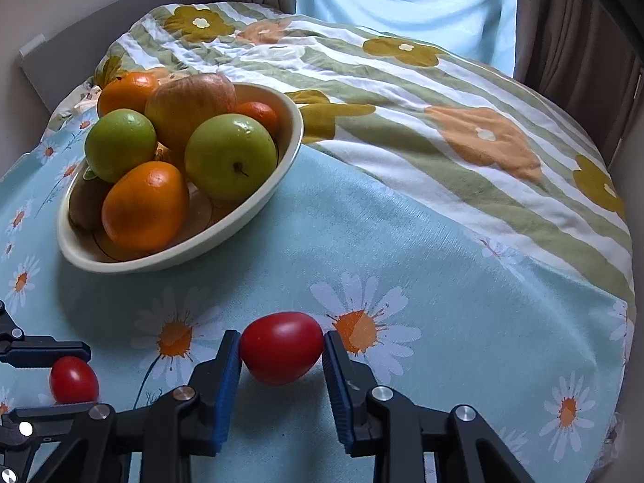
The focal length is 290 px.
Question: Find the true width of the small red tomato at x=280, y=346.
Answer: Maybe 3.4 cm.

Question: Given the small red tomato at x=280, y=346 and the bowl at x=79, y=243, return the one farther from the camera.
Answer: The farther one is the bowl.

Question: So how far is the small red tomato at x=280, y=346 from the blue daisy cloth at x=452, y=319?
Answer: The distance is about 9.4 cm.

Question: What distance separates the blue daisy cloth at x=452, y=319 from the camera?
Answer: Maybe 12.9 cm.

